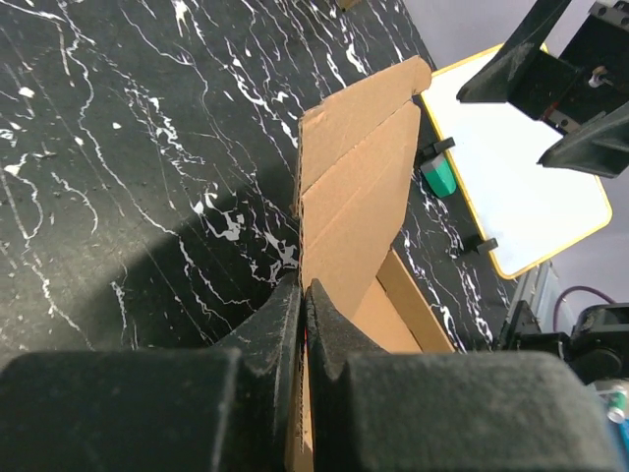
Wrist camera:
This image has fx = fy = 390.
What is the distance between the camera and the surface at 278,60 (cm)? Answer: Estimated at 37.5 cm.
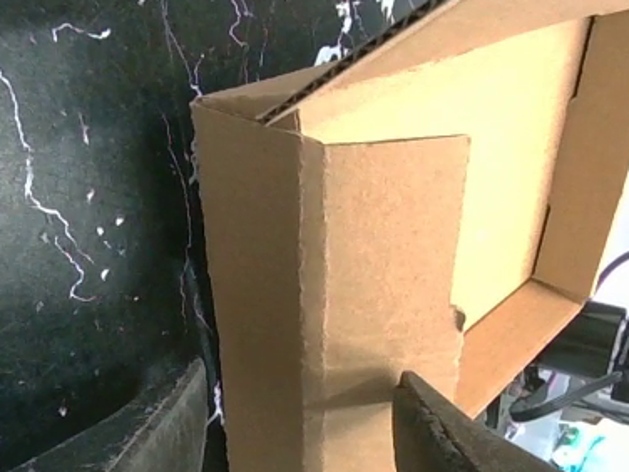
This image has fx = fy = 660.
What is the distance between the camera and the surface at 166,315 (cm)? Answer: Estimated at 15.3 cm.
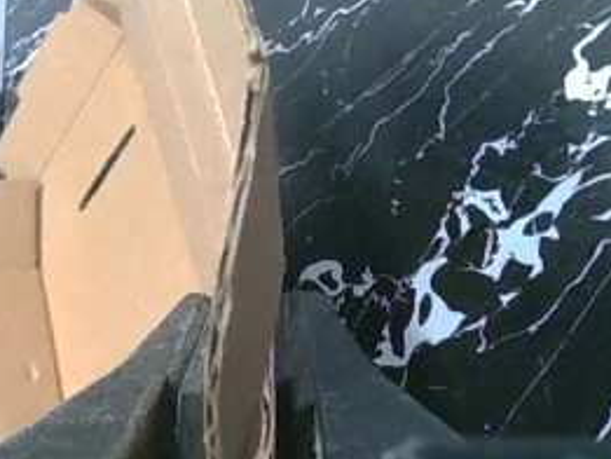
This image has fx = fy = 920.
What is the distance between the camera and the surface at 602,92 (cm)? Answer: Estimated at 26.3 cm.
